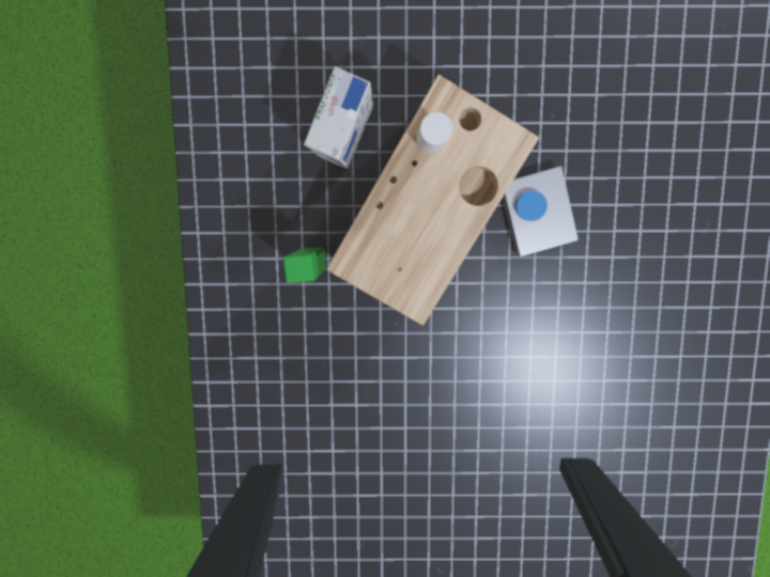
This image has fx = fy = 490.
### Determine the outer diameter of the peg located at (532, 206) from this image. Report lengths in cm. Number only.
2.7

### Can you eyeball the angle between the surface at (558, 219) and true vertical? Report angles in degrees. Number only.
90

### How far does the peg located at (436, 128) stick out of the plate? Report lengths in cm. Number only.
4.9

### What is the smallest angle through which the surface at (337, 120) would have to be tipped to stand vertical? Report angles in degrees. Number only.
90

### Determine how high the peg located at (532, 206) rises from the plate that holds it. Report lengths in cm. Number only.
0.7

